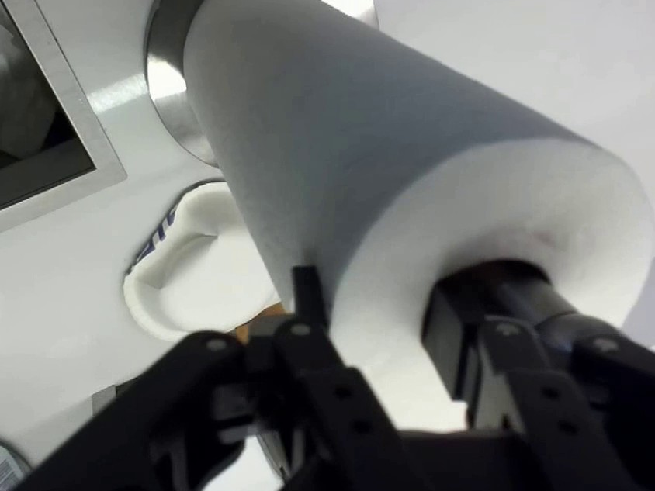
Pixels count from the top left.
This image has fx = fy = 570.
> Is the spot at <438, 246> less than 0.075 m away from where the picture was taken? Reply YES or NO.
NO.
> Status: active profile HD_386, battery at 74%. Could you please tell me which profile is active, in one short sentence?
The active profile is HD_386.
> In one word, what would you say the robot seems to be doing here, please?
Grasping
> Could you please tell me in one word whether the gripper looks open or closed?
Closed
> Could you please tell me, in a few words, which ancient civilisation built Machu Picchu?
The Inca civilisation
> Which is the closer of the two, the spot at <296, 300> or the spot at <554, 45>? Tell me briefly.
Looks like the spot at <296, 300>.
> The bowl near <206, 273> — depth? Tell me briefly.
Close to 0.445 m.
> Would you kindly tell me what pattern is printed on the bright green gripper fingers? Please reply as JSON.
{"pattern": null, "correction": "The gripper fingers are black, not bright green, and no printed pattern is visible on them."}
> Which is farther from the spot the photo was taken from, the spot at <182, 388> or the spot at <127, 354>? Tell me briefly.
The spot at <127, 354>, it's more distant.
